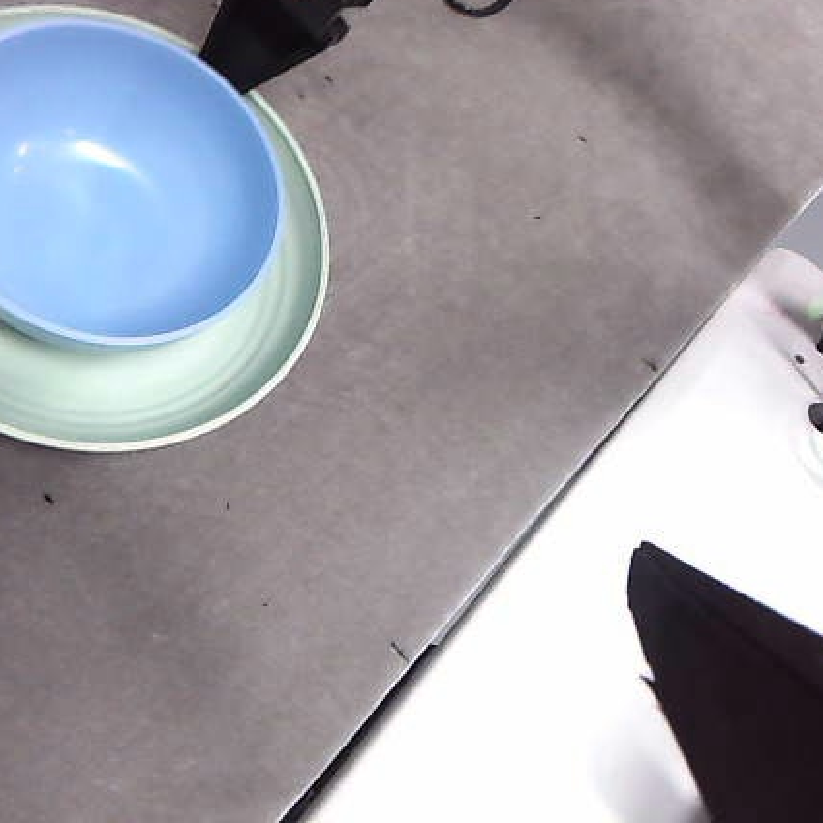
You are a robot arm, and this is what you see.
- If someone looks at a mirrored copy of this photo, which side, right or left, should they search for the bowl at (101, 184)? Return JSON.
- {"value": "right"}
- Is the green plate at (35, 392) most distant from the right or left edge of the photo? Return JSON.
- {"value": "right"}
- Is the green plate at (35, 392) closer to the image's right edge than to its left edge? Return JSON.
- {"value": "no"}
